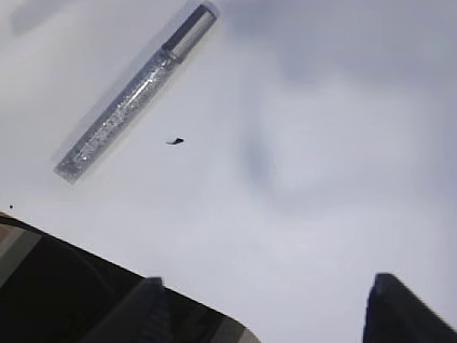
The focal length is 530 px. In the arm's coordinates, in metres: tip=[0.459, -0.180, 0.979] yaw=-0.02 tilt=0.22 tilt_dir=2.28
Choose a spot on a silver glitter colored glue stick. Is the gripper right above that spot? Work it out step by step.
Silver glitter colored glue stick: pixel (155, 72)
Going straight down, the gripper lands at: (307, 140)
Offset right in the image ~ -0.085 m
Offset up in the image ~ 0.037 m
Image right, in the arm's axes = (cos(yaw), sin(yaw)) = (cos(-0.02), sin(-0.02)) = (1.000, -0.020)
Image up, in the arm's axes = (-sin(yaw), cos(yaw)) = (0.020, 1.000)
Move = offset right * image right + offset up * image up = -0.085 * (1.000, -0.020) + 0.037 * (0.020, 1.000) = (-0.084, 0.039) m
Target = tip + move = (0.459, -0.180) + (-0.084, 0.039) = (0.375, -0.141) m
Distance to move = sqrt((-0.084)**2 + 0.039**2) = 0.093 m
Lined up (within 0.02 m)? 0.093 >= 0.02, so no
